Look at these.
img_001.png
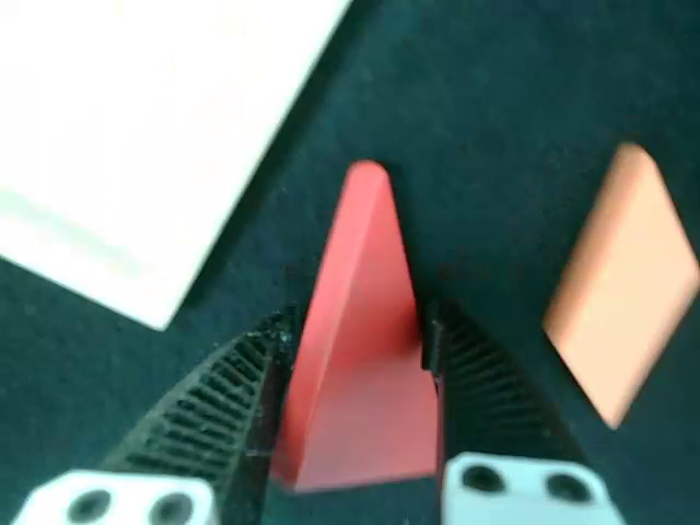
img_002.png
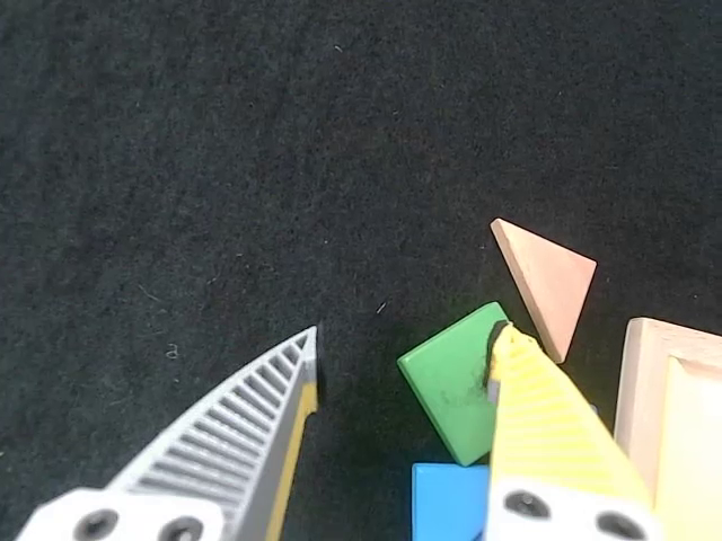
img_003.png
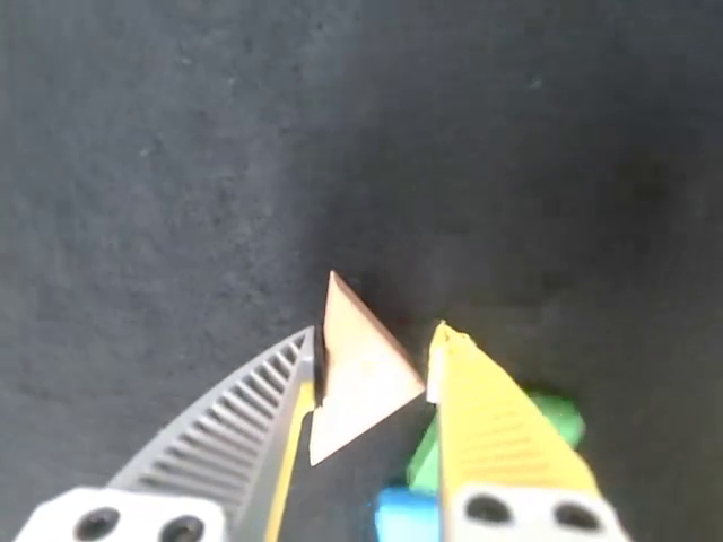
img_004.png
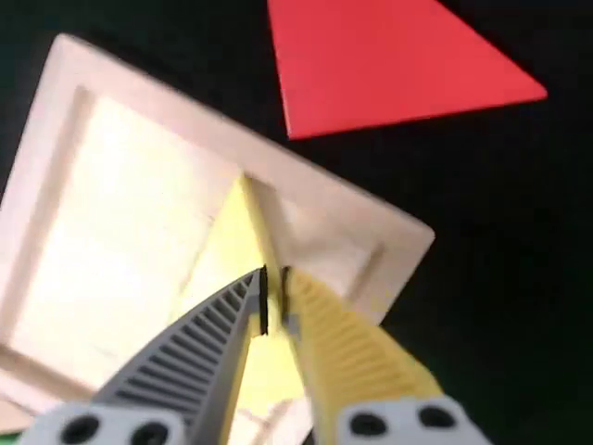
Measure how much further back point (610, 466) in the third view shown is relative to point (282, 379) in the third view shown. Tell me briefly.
Around 0.032 metres, I think.
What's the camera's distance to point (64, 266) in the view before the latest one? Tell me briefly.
About 0.108 metres from the camera.
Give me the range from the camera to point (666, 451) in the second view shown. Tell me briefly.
Depth: 0.155 metres.
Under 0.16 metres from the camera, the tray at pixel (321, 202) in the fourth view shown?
yes
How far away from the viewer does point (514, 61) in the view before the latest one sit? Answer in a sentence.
The depth is 0.088 metres.
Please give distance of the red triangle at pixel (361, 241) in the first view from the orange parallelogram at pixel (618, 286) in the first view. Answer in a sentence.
I get 0.064 metres.
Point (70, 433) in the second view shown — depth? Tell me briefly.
0.146 metres from the camera.
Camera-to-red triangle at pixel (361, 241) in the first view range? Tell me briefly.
Depth: 0.107 metres.
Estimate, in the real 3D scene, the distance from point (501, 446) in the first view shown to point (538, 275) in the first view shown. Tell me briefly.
Roughly 0.051 metres.
